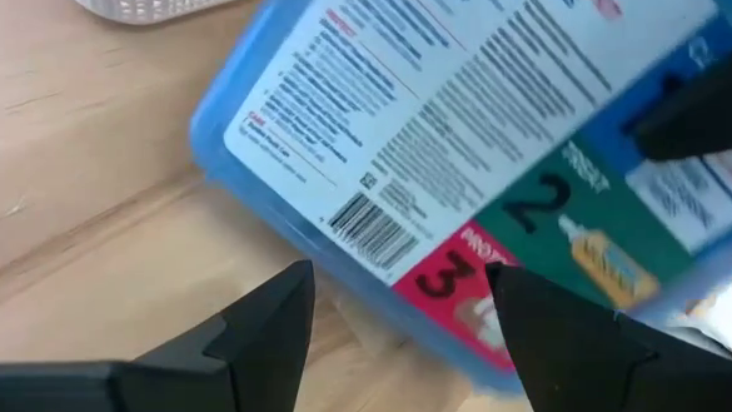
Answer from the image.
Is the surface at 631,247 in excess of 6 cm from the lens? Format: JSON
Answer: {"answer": true}
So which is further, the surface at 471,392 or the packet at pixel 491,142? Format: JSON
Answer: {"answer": "surface at 471,392"}
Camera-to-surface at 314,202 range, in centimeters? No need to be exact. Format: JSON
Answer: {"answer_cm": 13}
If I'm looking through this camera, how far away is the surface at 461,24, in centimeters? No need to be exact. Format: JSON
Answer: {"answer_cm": 10}
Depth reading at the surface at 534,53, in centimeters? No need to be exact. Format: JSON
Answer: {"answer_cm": 10}
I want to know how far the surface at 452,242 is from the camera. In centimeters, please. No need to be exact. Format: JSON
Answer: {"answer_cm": 13}
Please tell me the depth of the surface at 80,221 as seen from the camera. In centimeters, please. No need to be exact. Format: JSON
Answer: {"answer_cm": 14}
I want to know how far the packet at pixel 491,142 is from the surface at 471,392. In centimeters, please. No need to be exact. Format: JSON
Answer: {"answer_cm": 14}
